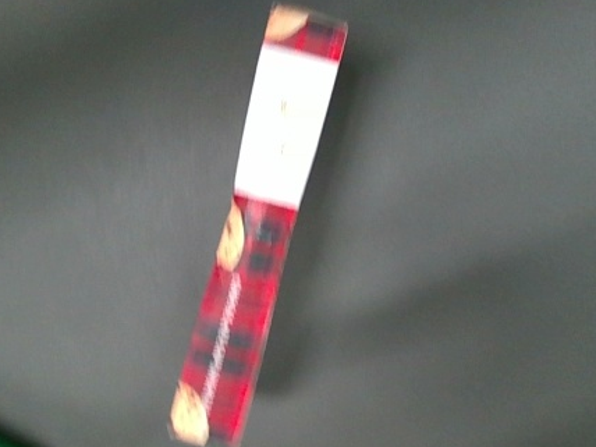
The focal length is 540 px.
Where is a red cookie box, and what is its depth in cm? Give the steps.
Location: (255, 223)
Opposite edges: (225, 221), (290, 238)
Size in the image = √((290 - 225)² + (238 - 221)²) = 67 px
True size ≈ 3.2 cm
Depth = focal length · true size / size in the image = 540 · 3.2 / 67 = 25.8 cm
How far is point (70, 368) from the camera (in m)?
0.355
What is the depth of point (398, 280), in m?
0.335
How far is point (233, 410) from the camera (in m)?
0.280
